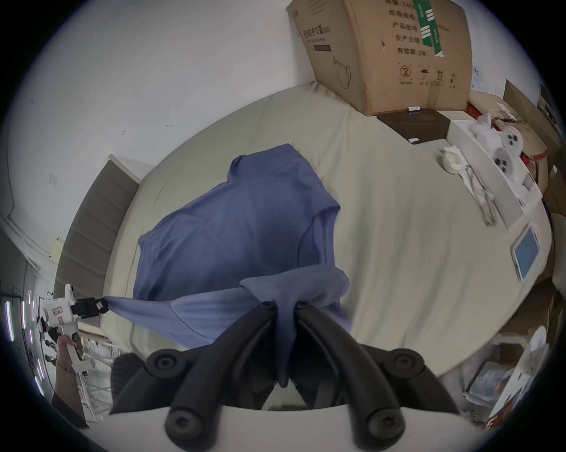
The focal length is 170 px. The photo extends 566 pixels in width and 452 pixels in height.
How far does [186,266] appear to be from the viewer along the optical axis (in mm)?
337

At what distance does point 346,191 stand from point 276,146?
23.6 centimetres

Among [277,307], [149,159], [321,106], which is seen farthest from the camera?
[149,159]

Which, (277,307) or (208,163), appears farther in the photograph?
(208,163)

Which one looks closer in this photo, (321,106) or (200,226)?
(200,226)

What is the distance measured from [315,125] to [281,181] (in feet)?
0.825

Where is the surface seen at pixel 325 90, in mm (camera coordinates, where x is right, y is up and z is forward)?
(192, 617, 579)

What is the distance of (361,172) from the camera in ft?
0.993

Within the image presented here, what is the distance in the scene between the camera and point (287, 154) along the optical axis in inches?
14.97

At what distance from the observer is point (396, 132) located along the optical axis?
1.063 ft

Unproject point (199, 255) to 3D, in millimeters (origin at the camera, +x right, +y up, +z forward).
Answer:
(-184, -64, 336)

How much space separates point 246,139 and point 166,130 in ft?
2.513

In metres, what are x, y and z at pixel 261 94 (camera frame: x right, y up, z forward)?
(-0.125, 0.763, 0.772)

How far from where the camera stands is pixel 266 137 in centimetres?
48.8

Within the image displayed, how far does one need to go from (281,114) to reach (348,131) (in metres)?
0.309

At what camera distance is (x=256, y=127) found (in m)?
0.563

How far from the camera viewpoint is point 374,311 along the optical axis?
190mm

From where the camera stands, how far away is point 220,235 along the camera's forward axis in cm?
33.5

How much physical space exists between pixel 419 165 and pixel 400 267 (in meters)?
0.227

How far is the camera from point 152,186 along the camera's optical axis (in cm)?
75.7

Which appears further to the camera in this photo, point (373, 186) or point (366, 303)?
point (373, 186)

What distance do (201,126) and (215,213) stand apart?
0.860 meters

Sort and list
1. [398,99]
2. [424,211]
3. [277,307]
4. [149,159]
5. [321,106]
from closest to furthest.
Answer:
[277,307] < [424,211] < [398,99] < [321,106] < [149,159]
